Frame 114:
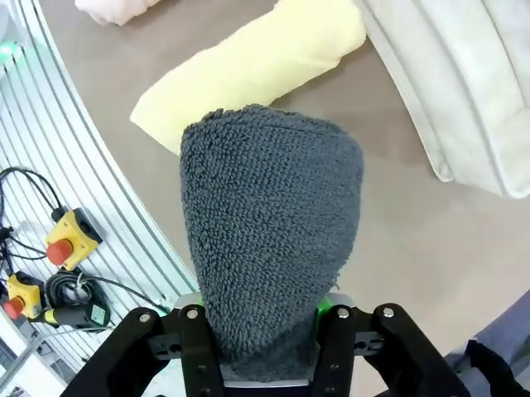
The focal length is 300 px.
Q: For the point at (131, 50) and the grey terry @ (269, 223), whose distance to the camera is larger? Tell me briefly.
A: My answer is the point at (131, 50).
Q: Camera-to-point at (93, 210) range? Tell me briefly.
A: Estimated at 0.475 m.
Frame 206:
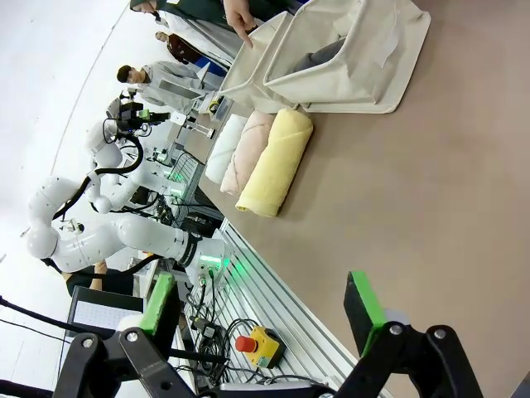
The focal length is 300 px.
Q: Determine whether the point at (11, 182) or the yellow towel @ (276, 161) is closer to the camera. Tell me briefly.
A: I'd say the yellow towel @ (276, 161).
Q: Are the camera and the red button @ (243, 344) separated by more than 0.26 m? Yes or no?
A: yes
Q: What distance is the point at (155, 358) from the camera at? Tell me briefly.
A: Maybe 0.078 m.
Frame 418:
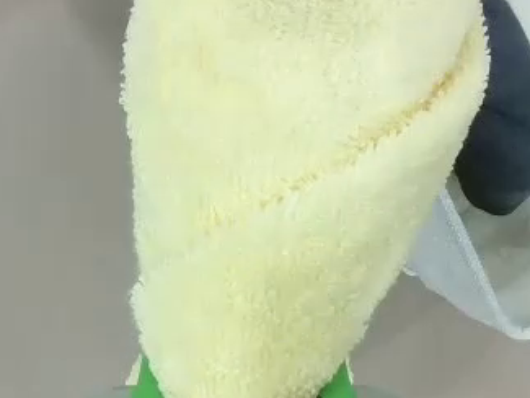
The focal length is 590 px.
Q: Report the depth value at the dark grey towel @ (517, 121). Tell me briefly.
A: 0.309 m from the camera.
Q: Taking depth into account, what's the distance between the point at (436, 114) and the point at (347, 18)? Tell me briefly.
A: approx 0.023 m
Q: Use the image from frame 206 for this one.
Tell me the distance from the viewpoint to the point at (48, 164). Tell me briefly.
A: It's 4.063 m away.
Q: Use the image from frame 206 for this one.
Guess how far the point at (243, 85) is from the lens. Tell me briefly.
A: Maybe 0.670 m.
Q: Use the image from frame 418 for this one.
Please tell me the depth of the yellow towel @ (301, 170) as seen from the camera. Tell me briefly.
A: It's 0.096 m away.
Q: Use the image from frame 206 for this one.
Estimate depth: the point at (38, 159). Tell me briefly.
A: That's 3.981 m.
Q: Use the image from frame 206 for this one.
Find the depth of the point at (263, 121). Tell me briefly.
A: Approximately 0.693 m.
